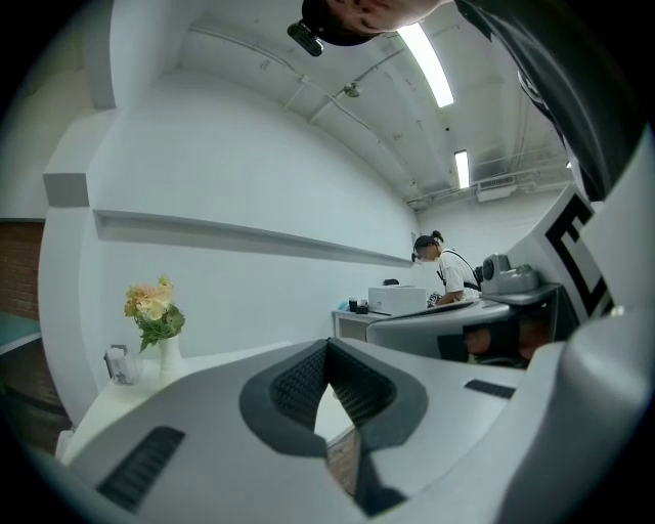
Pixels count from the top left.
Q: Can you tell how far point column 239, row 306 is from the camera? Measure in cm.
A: 104.4
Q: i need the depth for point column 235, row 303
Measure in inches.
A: 40.4
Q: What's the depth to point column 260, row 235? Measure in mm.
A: 1206
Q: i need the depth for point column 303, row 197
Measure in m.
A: 1.398
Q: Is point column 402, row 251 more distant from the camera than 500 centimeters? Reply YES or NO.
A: NO.
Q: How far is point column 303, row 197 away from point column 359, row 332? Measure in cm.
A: 182.1
